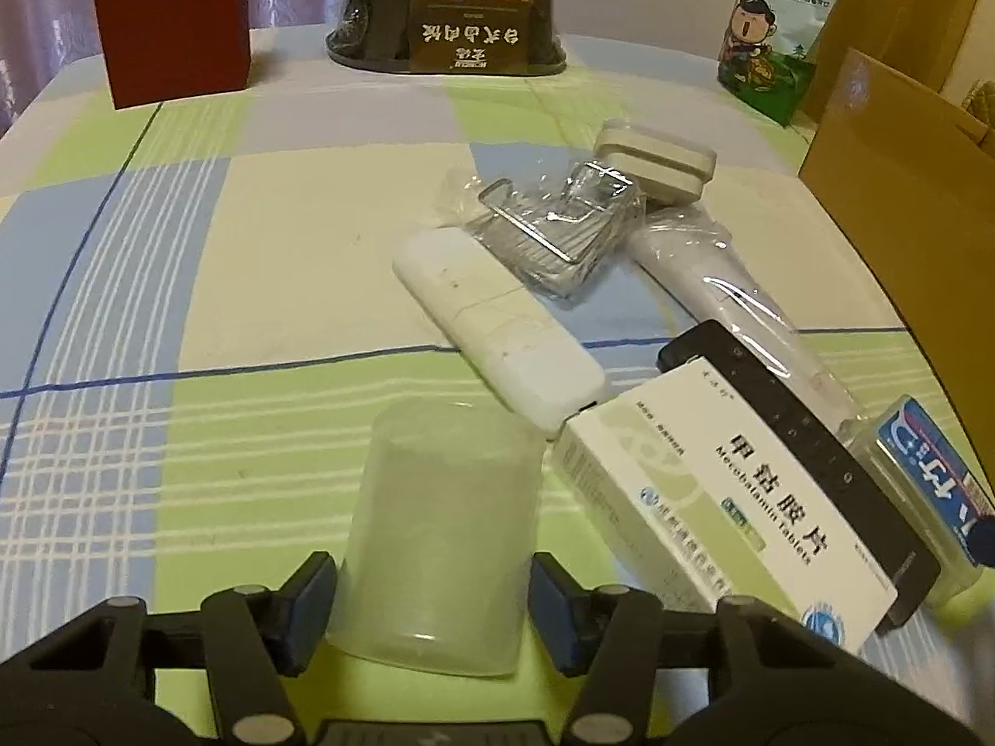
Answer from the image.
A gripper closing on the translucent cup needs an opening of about 1.9 inches.
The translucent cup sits 5.5 inches from the camera.
